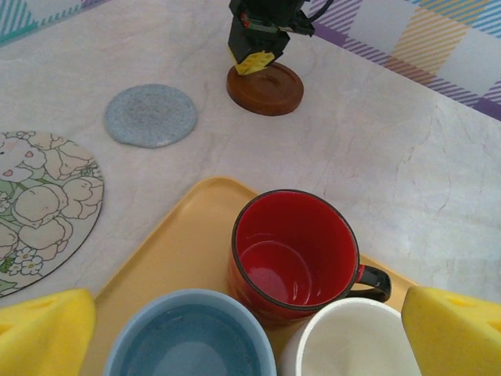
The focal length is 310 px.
Which way and how far, on each of its three axes, should the hand travel to reach the white cup at (355, 337)? In inches, please. About 2.9 in to the right, 4.3 in down and 2.9 in forward.
Which is nearer the fingertip pads, the woven coaster at (153, 115) or the red cup at (294, 262)? Pretty sure it's the red cup.
Does the extended centerline of the gripper come within 2 in of the yellow tray at (185, 254)? Reply YES or NO. NO
how much do we shift the wrist sideways to center the fingers on the blue cup at (193, 332)
In inches, please. I'd say 1.6 in to the left.
Tool tip moves 10 in along its heading. Still short of the yellow tray at (185, 254) afterwards? Reply YES or NO. NO
How far is the blue cup at (193, 332) from the tool's pointing line, up or down, in the wrist camera image? In inches, please. 5.2 in down relative to the gripper axis.
What's the approach-axis offset to the blue cup at (193, 332) from the fingertips? In inches, please. Roughly 3.8 in.
